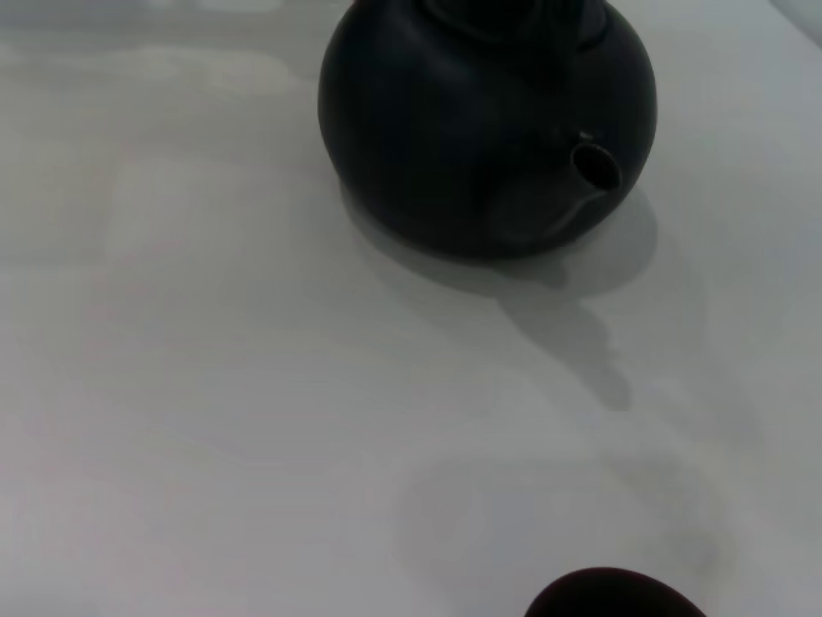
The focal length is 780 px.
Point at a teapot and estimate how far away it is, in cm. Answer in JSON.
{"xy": [489, 125], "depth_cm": 25.5}
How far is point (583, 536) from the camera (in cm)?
23.3
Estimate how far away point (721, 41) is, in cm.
49.5
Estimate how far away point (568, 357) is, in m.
0.284
